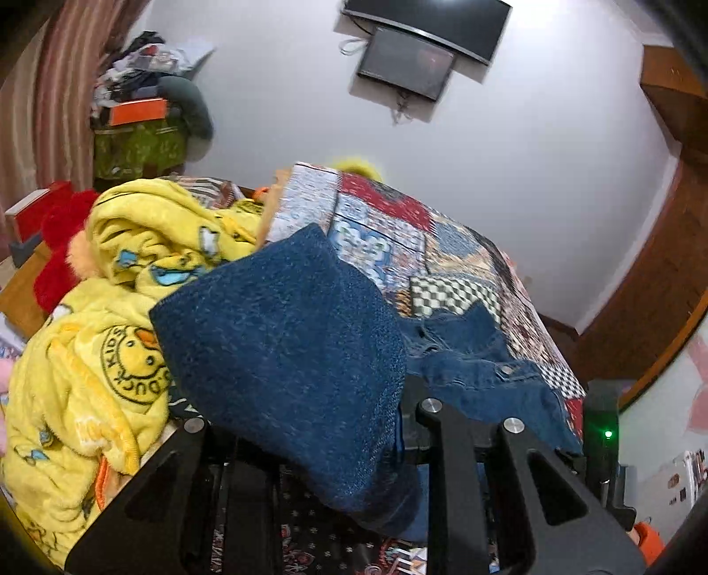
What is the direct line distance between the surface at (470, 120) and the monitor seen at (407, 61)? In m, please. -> Approximately 0.420 m.
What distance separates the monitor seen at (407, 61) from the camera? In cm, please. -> Approximately 88.1 cm.
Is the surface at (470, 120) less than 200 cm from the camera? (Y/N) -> Y.
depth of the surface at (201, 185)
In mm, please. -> Approximately 737 mm.
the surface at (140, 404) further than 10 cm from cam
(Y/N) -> Y.
